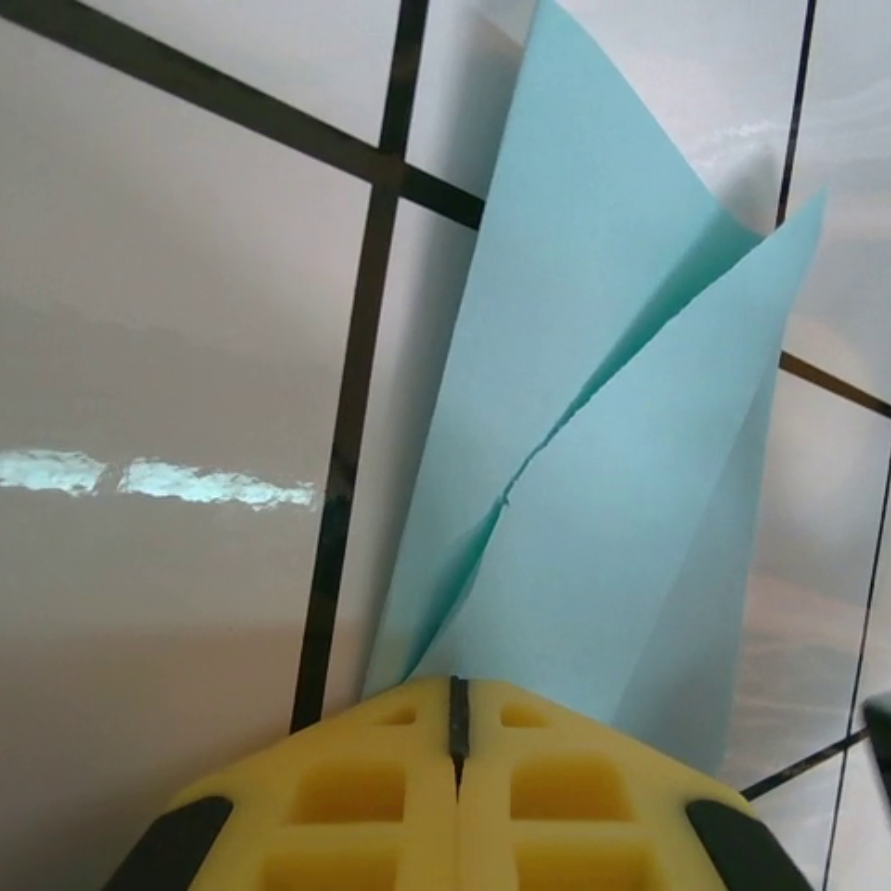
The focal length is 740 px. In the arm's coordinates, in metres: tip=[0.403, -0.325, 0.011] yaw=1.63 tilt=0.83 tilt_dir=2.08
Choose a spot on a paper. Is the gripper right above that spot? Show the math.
Paper: pixel (637, 429)
Where the gripper would land: (437, 706)
Gap right in the picture ~ 0.040 m
Gap up in the picture ~ 0.034 m
Picture right, in the arm's axes = (cos(yaw), sin(yaw)) = (cos(1.63), sin(1.63)) = (-0.059, 0.998)
Picture up, in the arm's axes = (-sin(yaw), cos(yaw)) = (-0.998, -0.059)
Move = gap right * picture right + gap up * picture up = 0.040 * (-0.059, 0.998) + 0.034 * (-0.998, -0.059) = (-0.036, 0.038) m
Goal = tip + move = (0.403, -0.325) + (-0.036, 0.038) = (0.367, -0.287) m
Distance to move = sqrt((-0.036)**2 + 0.038**2) = 0.052 m
Lined up (within 0.02 m)? 0.052 >= 0.02, so no
